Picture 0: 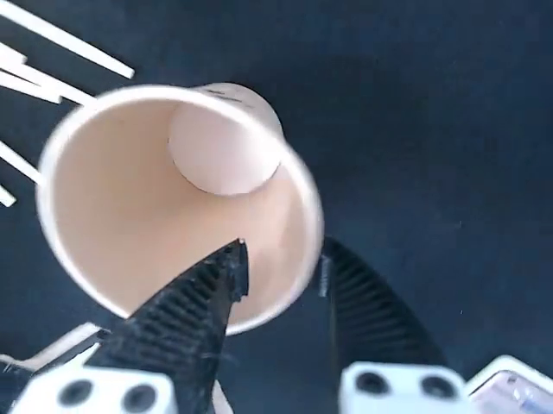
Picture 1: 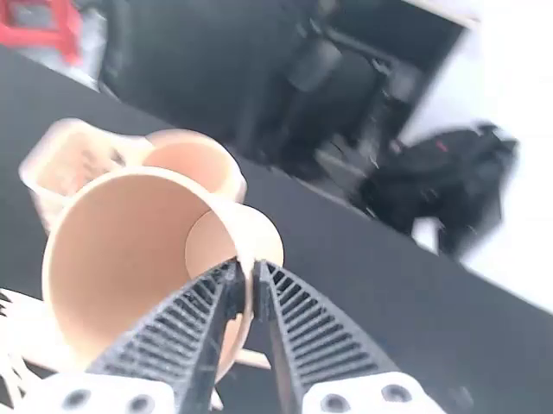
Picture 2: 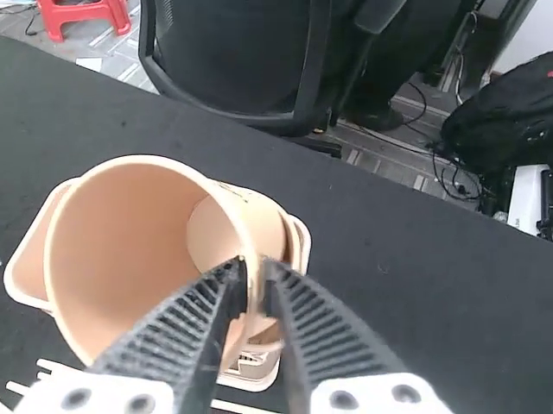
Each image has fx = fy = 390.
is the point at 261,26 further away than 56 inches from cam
No
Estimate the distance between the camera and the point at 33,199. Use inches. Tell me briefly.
Looks like 15.2 inches.
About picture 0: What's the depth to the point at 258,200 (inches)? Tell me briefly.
Approximately 7.2 inches.
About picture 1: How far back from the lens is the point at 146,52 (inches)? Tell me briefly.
Depth: 29.0 inches.
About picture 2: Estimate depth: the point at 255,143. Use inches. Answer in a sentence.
The point at 255,143 sits about 16.8 inches away.
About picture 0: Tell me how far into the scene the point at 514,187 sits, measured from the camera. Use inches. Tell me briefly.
Roughly 7.3 inches.
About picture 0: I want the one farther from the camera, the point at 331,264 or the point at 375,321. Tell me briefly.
The point at 331,264, I'd say.
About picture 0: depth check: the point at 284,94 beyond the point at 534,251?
No
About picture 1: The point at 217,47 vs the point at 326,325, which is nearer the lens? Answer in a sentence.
It looks like the point at 326,325 is nearer.
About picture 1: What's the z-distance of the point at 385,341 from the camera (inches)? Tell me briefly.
Looks like 16.3 inches.
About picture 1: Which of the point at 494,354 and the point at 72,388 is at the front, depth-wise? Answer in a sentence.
The point at 72,388 is closest.
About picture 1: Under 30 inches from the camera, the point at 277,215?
Yes
